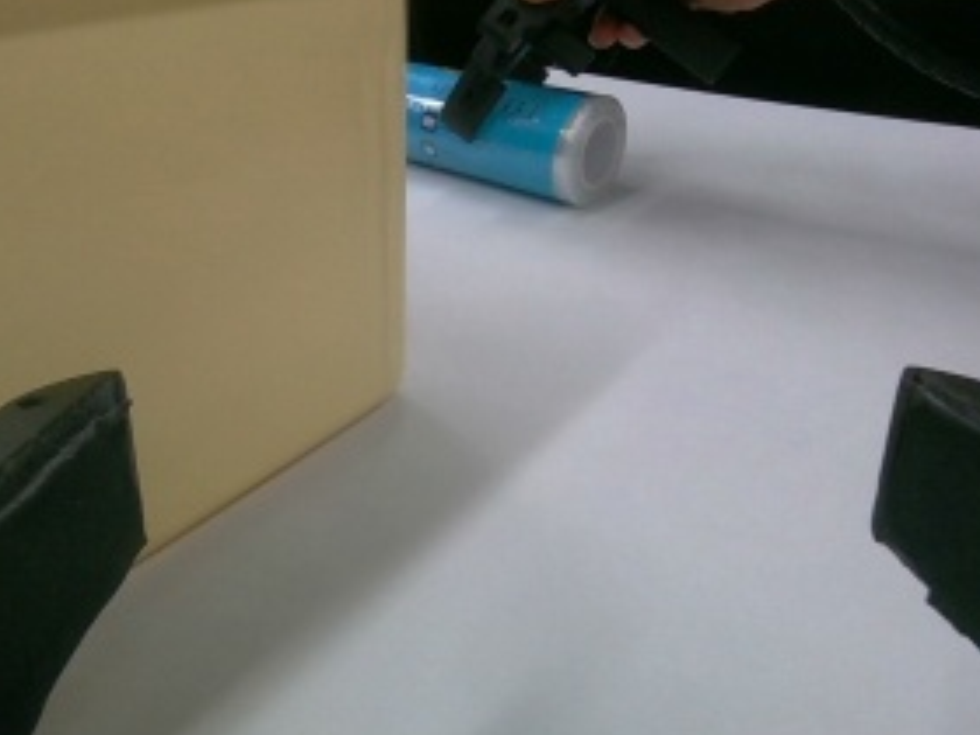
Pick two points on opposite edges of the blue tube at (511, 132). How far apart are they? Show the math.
Physical size ≈ 5.4 cm
Opposite edges: (502, 184), (520, 84)
Size in pixels = sqrt((520 - 502)^2 + (184 - 84)^2) = 102 px
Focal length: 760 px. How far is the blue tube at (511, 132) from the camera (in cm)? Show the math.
Distance from the camera = focal length * physical size / size in pixels = 760 * 5.4 / 102 = 40.2 cm
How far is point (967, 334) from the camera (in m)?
0.301
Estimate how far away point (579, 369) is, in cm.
28.1
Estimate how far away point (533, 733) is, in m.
0.162
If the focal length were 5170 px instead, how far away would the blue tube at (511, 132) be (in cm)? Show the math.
Distance from the camera = focal length * physical size / size in pixels = 5170 * 5.4 / 102 = 273.7 cm
